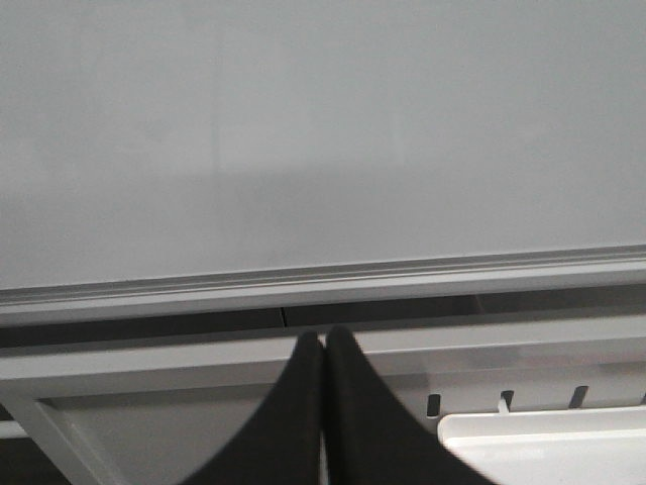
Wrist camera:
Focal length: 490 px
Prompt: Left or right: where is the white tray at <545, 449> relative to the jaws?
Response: Right.

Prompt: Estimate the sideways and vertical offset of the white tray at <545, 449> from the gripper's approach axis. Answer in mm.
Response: Go 126 millimetres right and 144 millimetres down.

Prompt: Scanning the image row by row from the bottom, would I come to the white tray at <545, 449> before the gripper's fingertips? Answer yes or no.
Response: Yes.

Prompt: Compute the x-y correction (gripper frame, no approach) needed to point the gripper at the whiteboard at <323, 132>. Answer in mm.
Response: 1 millimetre to the left, then 41 millimetres up.

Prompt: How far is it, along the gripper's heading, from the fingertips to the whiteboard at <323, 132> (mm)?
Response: 89 millimetres.

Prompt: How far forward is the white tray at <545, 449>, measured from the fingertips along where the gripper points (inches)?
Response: 4.8 inches.

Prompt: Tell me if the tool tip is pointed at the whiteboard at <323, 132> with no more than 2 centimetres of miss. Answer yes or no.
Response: No.

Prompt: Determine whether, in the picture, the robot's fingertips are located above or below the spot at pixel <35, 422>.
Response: In the picture, the robot's fingertips are above the spot at pixel <35, 422>.

